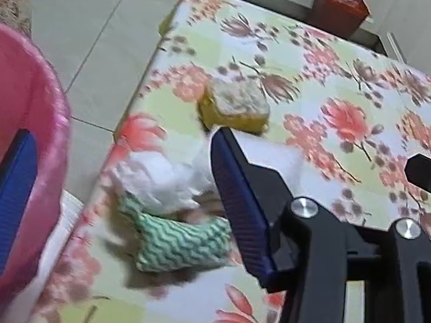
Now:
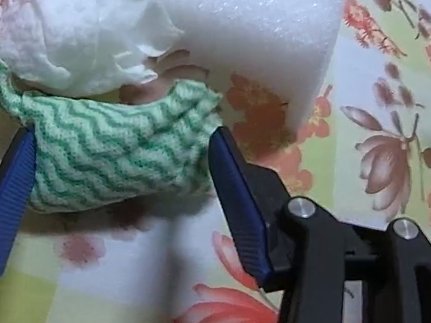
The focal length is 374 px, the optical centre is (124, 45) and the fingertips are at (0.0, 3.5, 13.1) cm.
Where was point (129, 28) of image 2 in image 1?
[187, 181]
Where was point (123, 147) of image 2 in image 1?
[194, 244]
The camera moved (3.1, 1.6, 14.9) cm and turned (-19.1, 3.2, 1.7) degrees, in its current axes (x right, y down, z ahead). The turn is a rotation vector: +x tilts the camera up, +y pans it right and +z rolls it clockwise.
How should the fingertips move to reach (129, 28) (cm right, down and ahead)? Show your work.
Same point in image 1: (187, 181)
Lens distortion: too large to triangulate
Estimated depth ~ 13.7 cm
Right of the camera = (x - centre x) * depth / focal length = (129 - 124) * 13.7 / 374 = 0.2 cm
Down from the camera = (y - centre y) * depth / focal length = (28 - 45) * 13.7 / 374 = -0.6 cm
Offset = (right, down, depth) - fingertips = (0.2, -0.6, 13.7) - (0.0, 3.5, 13.1) = (0.2, -4.1, 0.6) cm
Is that point where the fingertips would close? no
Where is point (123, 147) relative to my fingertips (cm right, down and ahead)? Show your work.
Same point in image 1: (194, 244)
Lens distortion: too large to triangulate
Estimated depth ~ 11.5 cm
Right of the camera = (x - centre x) * depth / focal length = (123 - 124) * 11.5 / 374 = 0.0 cm
Down from the camera = (y - centre y) * depth / focal length = (147 - 45) * 11.5 / 374 = 3.1 cm
Offset = (right, down, depth) - fingertips = (0.0, 3.1, 11.5) - (0.0, 3.5, 13.1) = (0.0, -0.4, -1.6) cm
Is that point where the fingertips would close? yes
